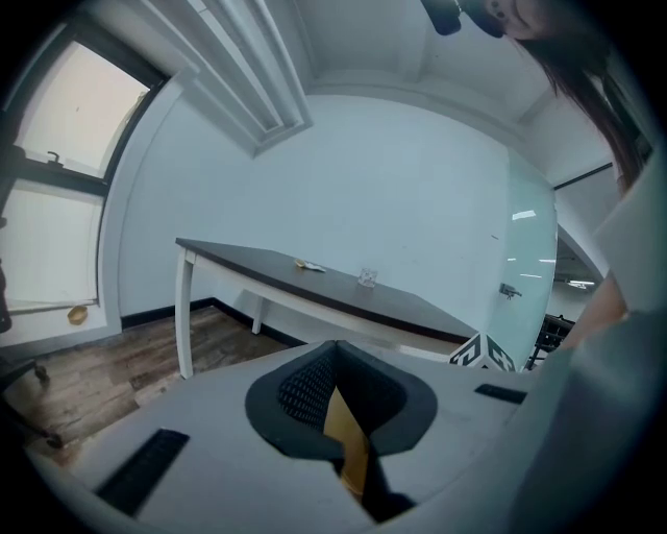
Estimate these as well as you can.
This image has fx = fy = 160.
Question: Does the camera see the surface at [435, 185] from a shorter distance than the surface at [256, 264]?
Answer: No

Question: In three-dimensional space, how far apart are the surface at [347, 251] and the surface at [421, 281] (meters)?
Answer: 0.7 m

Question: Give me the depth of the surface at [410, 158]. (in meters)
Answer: 1.3 m

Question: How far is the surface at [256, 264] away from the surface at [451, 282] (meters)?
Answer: 1.5 m

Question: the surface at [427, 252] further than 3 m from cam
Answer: No

